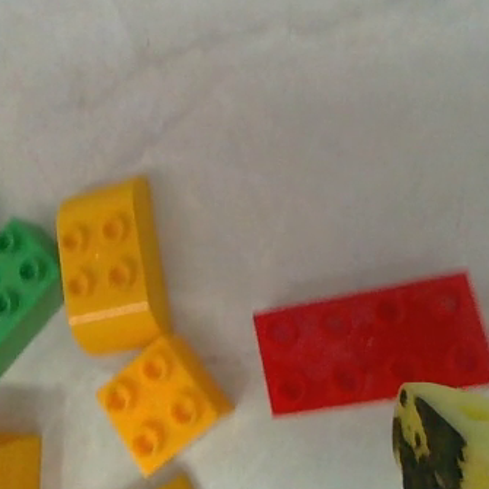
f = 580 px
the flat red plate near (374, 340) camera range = 16.3 centimetres
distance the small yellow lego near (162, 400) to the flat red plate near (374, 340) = 6.8 centimetres
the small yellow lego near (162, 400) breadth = 3.4 centimetres
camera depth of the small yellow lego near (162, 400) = 18.3 centimetres
